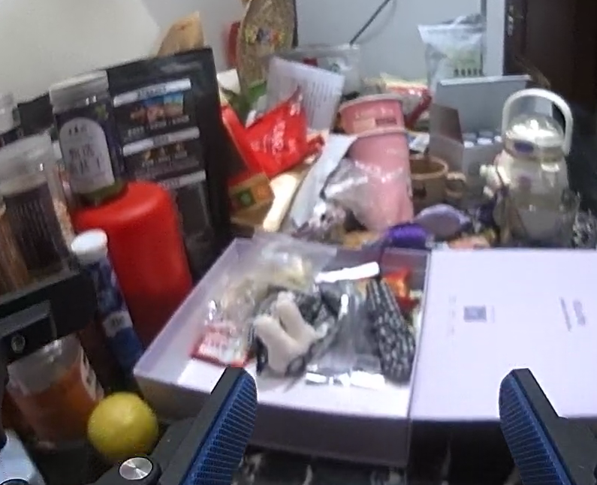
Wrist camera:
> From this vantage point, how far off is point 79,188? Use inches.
15.5 inches
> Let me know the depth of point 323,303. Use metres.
0.437 metres
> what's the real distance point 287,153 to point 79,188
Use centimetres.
28.8 centimetres
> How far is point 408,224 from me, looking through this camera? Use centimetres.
48.7 centimetres
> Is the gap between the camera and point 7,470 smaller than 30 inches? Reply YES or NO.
YES
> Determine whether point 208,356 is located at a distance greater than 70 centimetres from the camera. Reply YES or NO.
NO
